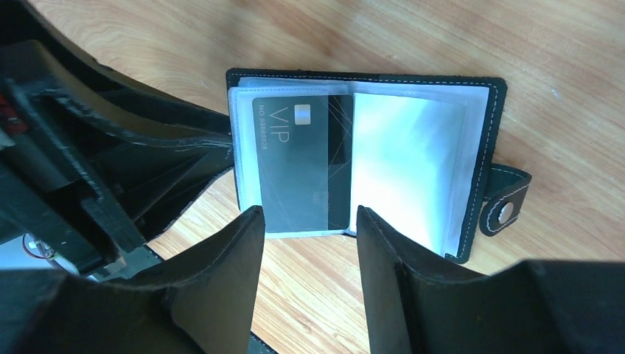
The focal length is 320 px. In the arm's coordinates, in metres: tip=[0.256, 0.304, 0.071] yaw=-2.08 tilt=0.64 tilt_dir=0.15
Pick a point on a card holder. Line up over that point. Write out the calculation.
Card holder: pixel (352, 139)
Spot straight below the gripper: (331, 179)
Error right in the image ~ 0.011 m
Error up in the image ~ 0.024 m
Image right, in the arm's axes = (cos(yaw), sin(yaw)) = (cos(-2.08), sin(-2.08)) = (-0.487, -0.873)
Image up, in the arm's axes = (-sin(yaw), cos(yaw)) = (0.873, -0.487)
Move = error right * image right + error up * image up = 0.011 * (-0.487, -0.873) + 0.024 * (0.873, -0.487) = (0.016, -0.021) m
Goal = tip + move = (0.256, 0.304) + (0.016, -0.021) = (0.272, 0.283) m
Length of the move = sqrt(0.016**2 + (-0.021)**2) = 0.026 m
Already lined up (within 0.02 m)? 0.026 >= 0.02, so no
